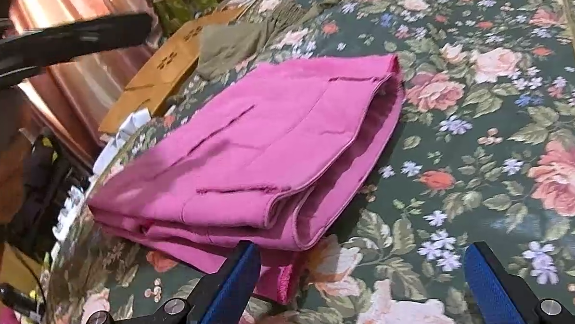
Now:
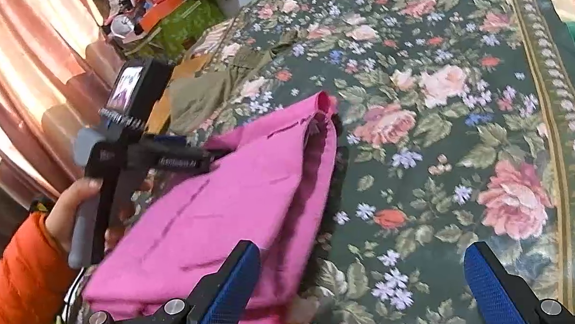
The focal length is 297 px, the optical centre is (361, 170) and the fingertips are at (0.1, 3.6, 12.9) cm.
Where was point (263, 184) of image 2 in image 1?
[314, 129]
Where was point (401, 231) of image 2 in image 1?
[448, 193]
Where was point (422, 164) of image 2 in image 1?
[471, 133]
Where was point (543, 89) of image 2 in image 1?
out of view
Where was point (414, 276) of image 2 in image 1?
[462, 239]
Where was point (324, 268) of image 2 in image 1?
[367, 219]
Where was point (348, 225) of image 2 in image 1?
[392, 179]
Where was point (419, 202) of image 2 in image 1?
[468, 168]
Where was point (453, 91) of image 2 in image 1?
[503, 72]
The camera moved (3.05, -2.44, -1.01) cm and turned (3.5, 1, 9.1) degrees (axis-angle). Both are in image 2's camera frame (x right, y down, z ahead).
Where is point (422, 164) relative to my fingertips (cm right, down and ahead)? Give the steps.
In image 1: (471, 133)
Lens distortion: too large to triangulate
Depth ≈ 24.3 cm
Right of the camera = (x - centre x) × depth / focal length = (422 - 361) × 24.3 / 297 = 5.0 cm
Down from the camera = (y - centre y) × depth / focal length = (164 - 170) × 24.3 / 297 = -0.5 cm
Offset = (right, down, depth) - fingertips = (5.0, -0.5, 24.3) - (0.1, 3.6, 12.9) = (4.9, -4.1, 11.4) cm
Between the fingers? no
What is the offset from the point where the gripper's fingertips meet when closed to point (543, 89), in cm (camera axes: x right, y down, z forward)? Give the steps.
In image 1: out of view, so can't triangulate
Depth ≈ 22.0 cm
Right of the camera ≈ 16.1 cm
Down from the camera ≈ -7.1 cm
Offset = (right, down, depth) - fingertips = (16.1, -7.1, 22.0) - (0.1, 3.6, 12.9) = (16.0, -10.7, 9.1) cm
Between the fingers? no
